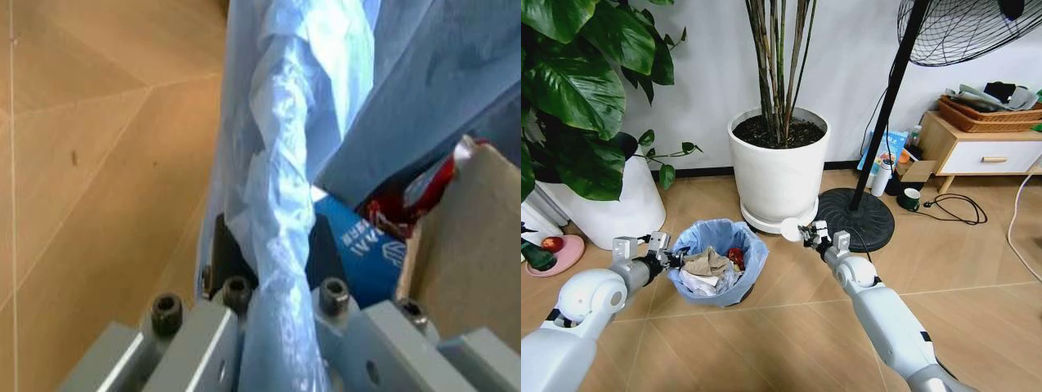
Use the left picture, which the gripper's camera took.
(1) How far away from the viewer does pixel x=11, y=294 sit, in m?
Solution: 0.396
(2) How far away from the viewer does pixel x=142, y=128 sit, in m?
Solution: 0.507
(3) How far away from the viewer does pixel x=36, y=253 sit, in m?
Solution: 0.416
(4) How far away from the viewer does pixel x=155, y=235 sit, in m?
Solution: 0.452
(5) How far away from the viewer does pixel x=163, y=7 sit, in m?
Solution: 0.604
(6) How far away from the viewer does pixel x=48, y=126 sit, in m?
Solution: 0.480
